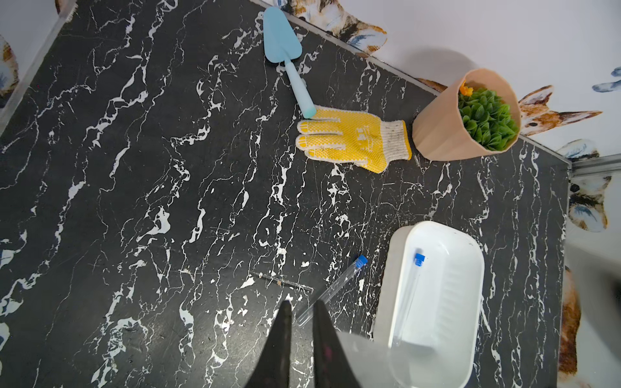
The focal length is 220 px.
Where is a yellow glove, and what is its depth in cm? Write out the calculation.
Pixel: (343, 136)
Opposite edges: (297, 126), (411, 151)
Size in pixels = sqrt((411 - 297)^2 + (151 - 126)^2) = 117 px
True size: about 23.6 cm
Distance = focal length * true size / size in pixels = 220 * 23.6 / 117 = 44.4 cm
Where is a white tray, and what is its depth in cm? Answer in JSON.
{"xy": [447, 295], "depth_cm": 41.8}
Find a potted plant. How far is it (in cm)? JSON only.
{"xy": [469, 124], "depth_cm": 35.2}
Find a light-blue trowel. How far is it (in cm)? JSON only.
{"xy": [283, 47], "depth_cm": 40.0}
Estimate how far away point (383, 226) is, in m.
0.422
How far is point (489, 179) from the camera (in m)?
0.498
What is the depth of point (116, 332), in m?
0.307
